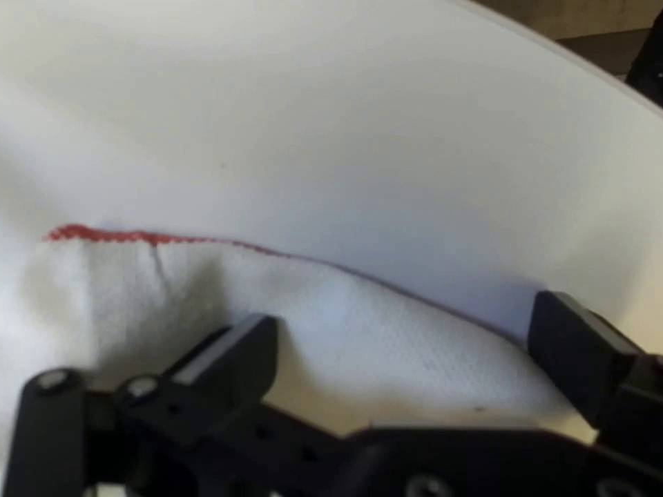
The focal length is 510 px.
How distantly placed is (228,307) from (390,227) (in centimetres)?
5.1

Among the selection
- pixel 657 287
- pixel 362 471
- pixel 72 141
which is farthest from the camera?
pixel 657 287

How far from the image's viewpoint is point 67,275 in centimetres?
12.4

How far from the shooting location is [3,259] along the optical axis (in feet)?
0.40

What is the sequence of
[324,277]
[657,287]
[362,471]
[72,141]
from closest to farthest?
1. [362,471]
2. [72,141]
3. [324,277]
4. [657,287]

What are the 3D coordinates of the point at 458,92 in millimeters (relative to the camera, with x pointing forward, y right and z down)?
(135, 33, -41)

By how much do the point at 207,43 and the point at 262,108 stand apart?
0.02 m

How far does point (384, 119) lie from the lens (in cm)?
13.4

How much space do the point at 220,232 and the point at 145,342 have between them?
1.37 inches

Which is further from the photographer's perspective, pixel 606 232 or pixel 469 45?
pixel 606 232

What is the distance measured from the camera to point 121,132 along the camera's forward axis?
0.12m

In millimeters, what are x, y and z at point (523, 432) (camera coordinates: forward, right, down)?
(100, 36, 35)

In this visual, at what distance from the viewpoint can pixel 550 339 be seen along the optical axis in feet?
0.50

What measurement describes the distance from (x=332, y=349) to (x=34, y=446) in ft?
0.27

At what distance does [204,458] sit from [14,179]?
8.1 centimetres

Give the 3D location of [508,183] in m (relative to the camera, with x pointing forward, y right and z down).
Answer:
(0.147, 0.049, -0.018)

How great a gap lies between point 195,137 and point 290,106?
0.99 inches

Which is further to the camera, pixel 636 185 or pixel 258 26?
pixel 636 185

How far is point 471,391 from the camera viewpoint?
0.15 metres

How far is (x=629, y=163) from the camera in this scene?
152 millimetres

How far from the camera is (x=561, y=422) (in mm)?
153

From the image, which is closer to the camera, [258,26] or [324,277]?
[258,26]

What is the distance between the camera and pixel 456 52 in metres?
0.13
